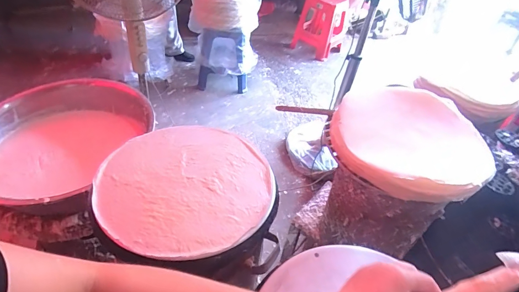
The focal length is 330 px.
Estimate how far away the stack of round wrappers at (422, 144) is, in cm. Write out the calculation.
Edges: (329, 137), (491, 151)
Actual size ≈ 42.1 cm
Size in pixels = √((491 - 329)² + (151 - 137)²) = 163 px
Depth = focal length × actual size / size in pixels = 330 × 42.1 / 163 = 85.2 cm
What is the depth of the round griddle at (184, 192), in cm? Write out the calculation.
Edges: (90, 201), (278, 201)
Actual size ≈ 41.0 cm
Size in pixels = 278 - 90 = 188 px
Depth = focal length × actual size / size in pixels = 330 × 41.0 / 188 = 72.0 cm
